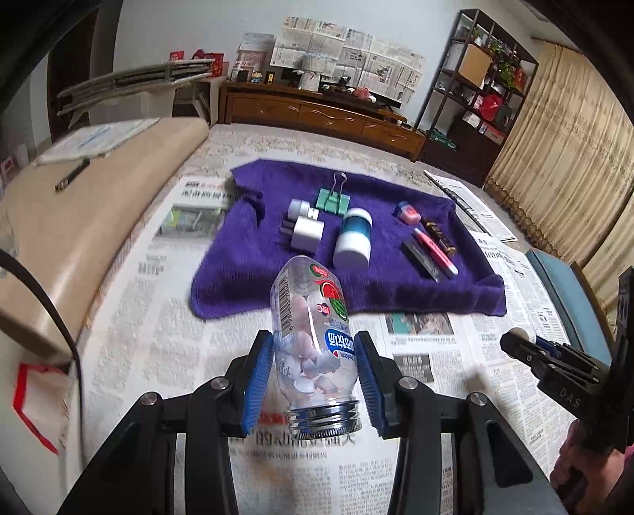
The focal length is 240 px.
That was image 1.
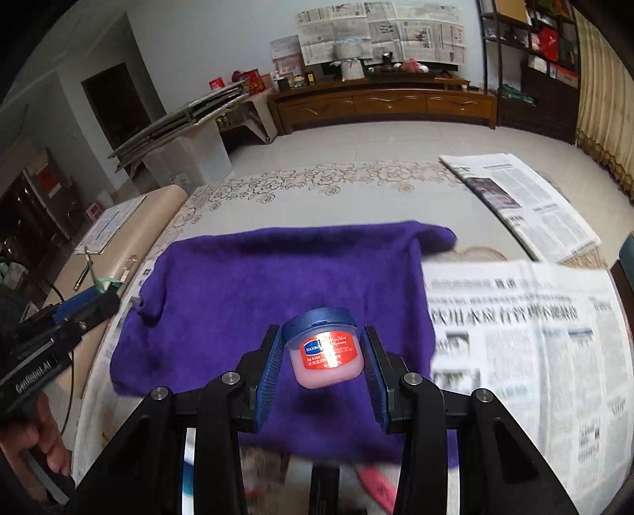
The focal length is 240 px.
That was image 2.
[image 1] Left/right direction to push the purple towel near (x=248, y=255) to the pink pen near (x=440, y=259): right.
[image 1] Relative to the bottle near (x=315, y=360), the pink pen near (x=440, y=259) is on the right in the image.
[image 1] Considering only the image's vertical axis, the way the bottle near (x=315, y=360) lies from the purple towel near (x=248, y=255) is down.
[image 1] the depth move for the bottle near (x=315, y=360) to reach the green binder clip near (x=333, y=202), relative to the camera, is farther
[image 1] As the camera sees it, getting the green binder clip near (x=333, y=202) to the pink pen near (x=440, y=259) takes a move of 0.143 meters right, 0.075 meters down and 0.019 meters back.
